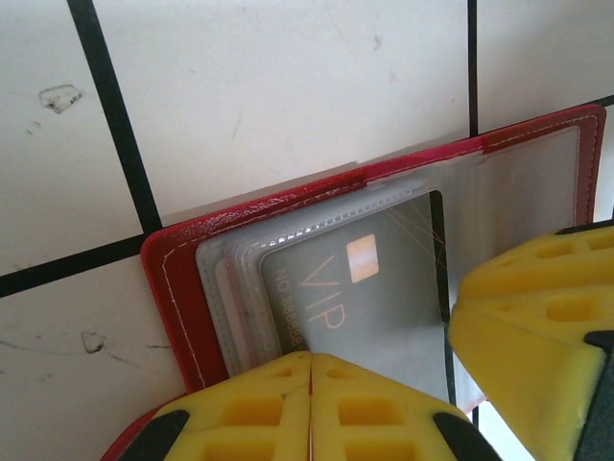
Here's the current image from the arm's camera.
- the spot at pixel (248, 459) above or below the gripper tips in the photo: below
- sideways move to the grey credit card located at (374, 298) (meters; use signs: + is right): 0.017
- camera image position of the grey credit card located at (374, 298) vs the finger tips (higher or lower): higher
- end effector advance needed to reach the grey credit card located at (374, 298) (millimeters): 12
